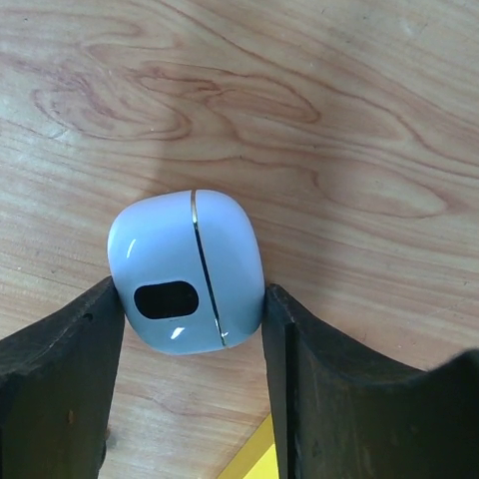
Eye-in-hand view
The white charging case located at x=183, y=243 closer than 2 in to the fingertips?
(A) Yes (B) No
(A) Yes
